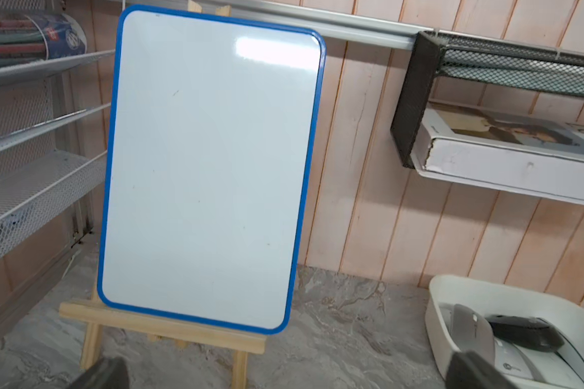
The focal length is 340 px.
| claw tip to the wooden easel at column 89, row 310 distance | 13.6 inches |
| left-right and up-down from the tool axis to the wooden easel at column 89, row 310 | left 8.2 inches, down 7.6 inches |
